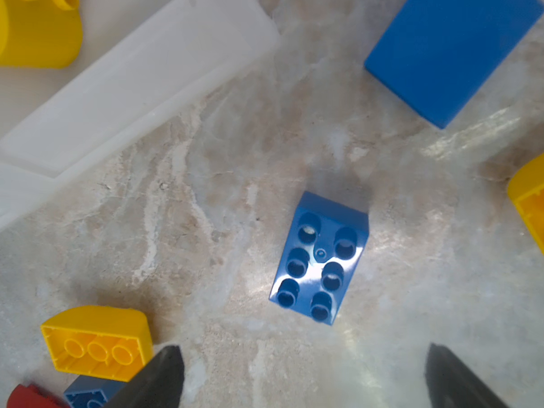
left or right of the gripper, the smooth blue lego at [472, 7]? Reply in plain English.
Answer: I'd say right.
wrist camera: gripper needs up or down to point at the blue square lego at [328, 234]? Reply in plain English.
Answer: Camera frame says up.
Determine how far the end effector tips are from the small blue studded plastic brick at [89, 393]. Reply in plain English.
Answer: Looks like 18.4 cm.
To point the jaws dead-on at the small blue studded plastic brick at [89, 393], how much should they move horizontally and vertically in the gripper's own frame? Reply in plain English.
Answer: You'd move 14.1 cm left and 10.4 cm down.
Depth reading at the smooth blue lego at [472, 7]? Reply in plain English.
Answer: Roughly 8.4 cm.
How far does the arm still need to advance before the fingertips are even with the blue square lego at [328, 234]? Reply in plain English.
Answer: That'd be 4.4 cm.
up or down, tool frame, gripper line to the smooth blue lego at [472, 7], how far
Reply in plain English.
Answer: Moving 9.3 cm up aligns it.
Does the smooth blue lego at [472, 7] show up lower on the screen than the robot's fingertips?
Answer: No.
